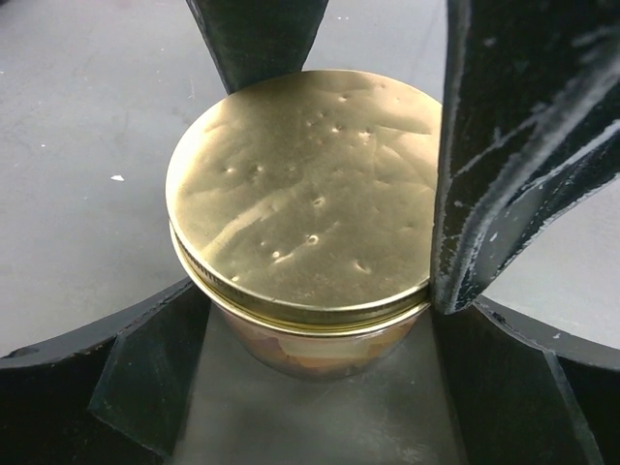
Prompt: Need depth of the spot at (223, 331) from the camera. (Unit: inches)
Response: About 5.7 inches

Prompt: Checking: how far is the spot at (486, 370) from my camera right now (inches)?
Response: About 3.8 inches

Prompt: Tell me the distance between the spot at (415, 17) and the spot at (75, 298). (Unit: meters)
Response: About 0.260 meters

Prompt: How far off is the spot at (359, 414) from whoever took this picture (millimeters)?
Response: About 129 millimeters

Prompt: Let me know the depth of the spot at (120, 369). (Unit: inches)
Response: About 3.3 inches

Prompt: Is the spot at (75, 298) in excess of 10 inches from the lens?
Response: No

